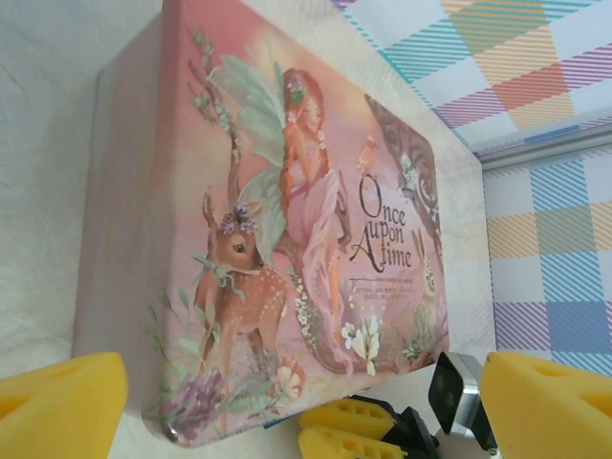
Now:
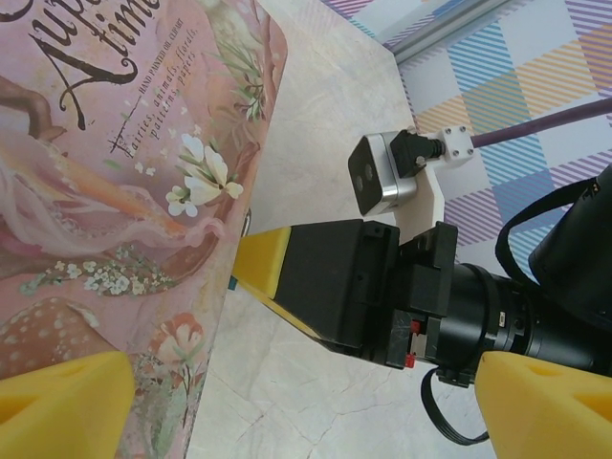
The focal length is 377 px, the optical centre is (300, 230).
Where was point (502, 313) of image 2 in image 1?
hidden
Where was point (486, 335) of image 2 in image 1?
hidden
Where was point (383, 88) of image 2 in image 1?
[468, 193]
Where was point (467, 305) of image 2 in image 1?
hidden
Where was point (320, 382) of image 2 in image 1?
hidden
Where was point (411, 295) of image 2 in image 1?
hidden
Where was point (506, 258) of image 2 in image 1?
hidden
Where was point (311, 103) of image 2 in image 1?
hidden
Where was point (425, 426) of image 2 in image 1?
out of view
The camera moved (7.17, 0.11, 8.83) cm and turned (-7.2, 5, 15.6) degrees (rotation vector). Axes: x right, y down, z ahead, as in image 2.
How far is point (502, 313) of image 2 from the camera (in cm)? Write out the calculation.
In image 1: hidden, so can't triangulate
Depth by eye ≈ 18.6 cm
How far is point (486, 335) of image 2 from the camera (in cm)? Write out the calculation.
In image 1: hidden, so can't triangulate
Depth by eye ≈ 18.0 cm
